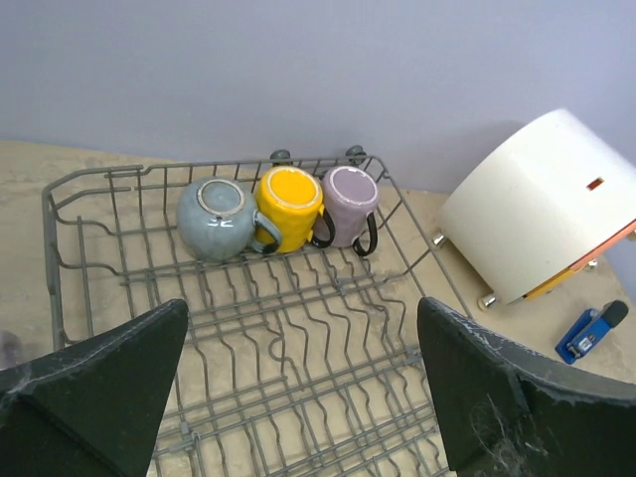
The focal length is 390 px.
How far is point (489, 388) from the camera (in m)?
0.09
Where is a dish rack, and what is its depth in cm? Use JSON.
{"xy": [301, 377], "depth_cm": 45.8}
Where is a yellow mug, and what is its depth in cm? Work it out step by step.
Location: (288, 194)
Endpoints: (279, 166), (304, 241)
Size in the image = sqrt((304 - 279)^2 + (241 - 166)^2) = 79 px
Physical size ≈ 10.6 cm
Depth = focal length * physical size / size in the image = 390 * 10.6 / 79 = 52.3 cm
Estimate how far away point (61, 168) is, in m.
0.51
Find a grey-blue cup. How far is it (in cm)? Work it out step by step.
Location: (220, 218)
Endpoints: (177, 227), (257, 211)
Size in the image = sqrt((257 - 177)^2 + (227 - 211)^2) = 82 px
Physical size ≈ 9.2 cm
Depth = focal length * physical size / size in the image = 390 * 9.2 / 82 = 43.8 cm
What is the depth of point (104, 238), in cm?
47.0
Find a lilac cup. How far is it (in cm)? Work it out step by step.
Location: (352, 196)
Endpoints: (350, 166), (350, 245)
Size in the image = 245 - 166 = 79 px
Physical size ≈ 11.4 cm
Depth = focal length * physical size / size in the image = 390 * 11.4 / 79 = 56.3 cm
